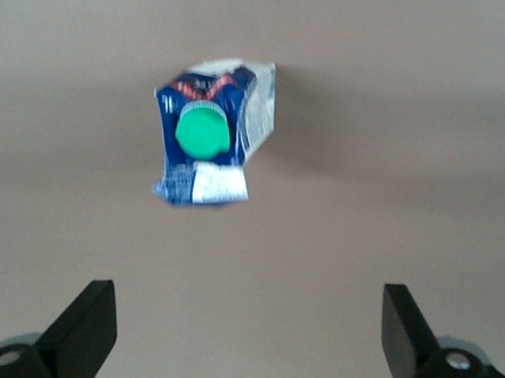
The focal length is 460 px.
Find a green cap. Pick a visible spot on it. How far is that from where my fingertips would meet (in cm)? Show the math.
Where the fingertips would meet: at (253, 295), depth ≈ 16.4 cm
Green cap: at (203, 139), depth ≈ 28.2 cm
Ahead = object depth − fingertip depth = 28.2 − 16.4 = 11.8 cm
Right of the fingertips ≈ -3.9 cm
Down from the fingertips ≈ -5.4 cm
Distance = √(ahead² + right² + down²) = √(11.8² + (-3.9)² + (-5.4)²) = 13.6 cm
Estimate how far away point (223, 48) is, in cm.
46.5
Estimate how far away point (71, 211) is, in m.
0.519
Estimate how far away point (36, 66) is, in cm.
48.0
